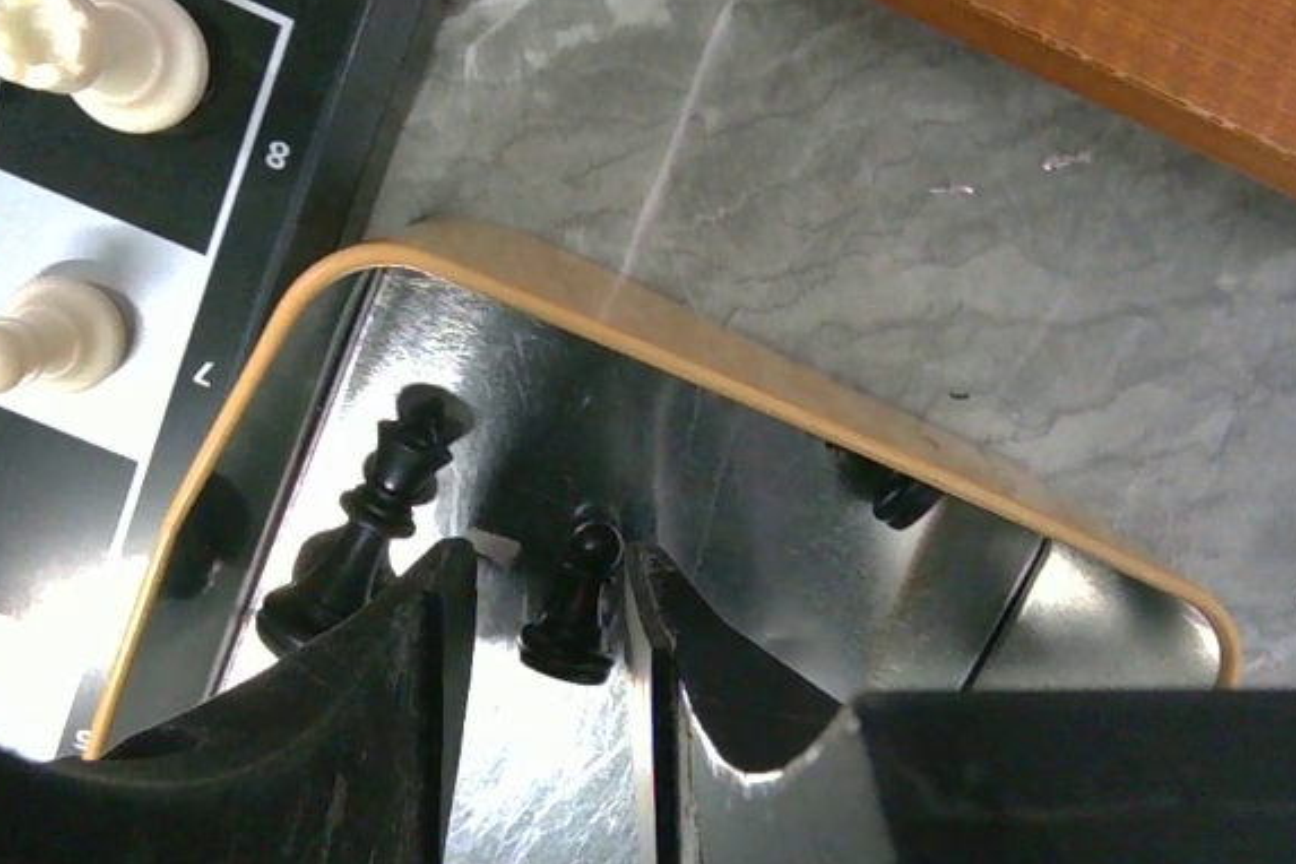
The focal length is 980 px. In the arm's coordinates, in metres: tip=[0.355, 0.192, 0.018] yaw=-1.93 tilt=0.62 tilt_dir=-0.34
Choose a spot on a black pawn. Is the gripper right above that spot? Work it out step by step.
Black pawn: at (564, 650)
Where the gripper would land: (550, 552)
Error right in the image ≈ 0.003 m
Error up in the image ≈ -0.011 m
Image right, in the arm's axes = (cos(yaw), sin(yaw)) = (cos(-1.93), sin(-1.93)) = (-0.352, -0.936)
Image up, in the arm's axes = (-sin(yaw), cos(yaw)) = (0.936, -0.352)
Move = error right × image right + error up × image up = 0.003 × (-0.352, -0.936) + (-0.011) × (0.936, -0.352) = (-0.011, 0.001) m
Target = tip + move = (0.355, 0.192) + (-0.011, 0.001) = (0.344, 0.193) m
Distance to move = √((-0.011)² + 0.001²) = 0.011 m
Lined up (within 0.02 m)? 0.011 < 0.02, so yes
